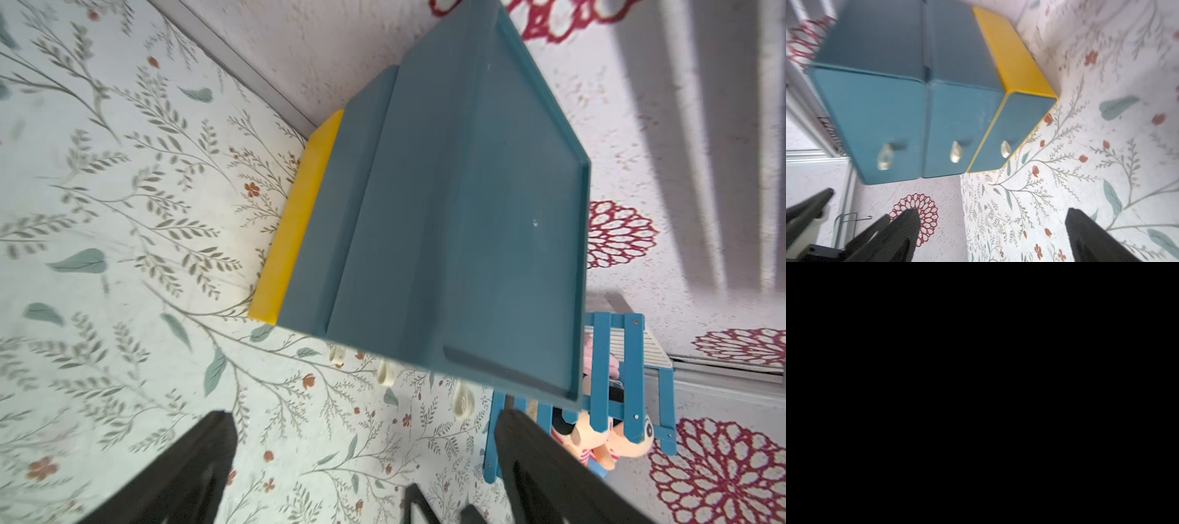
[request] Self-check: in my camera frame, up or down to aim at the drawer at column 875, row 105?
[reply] Shift up.
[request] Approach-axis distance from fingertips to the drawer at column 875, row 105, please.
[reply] About 0.054m, forward only.
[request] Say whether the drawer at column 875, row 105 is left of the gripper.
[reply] yep
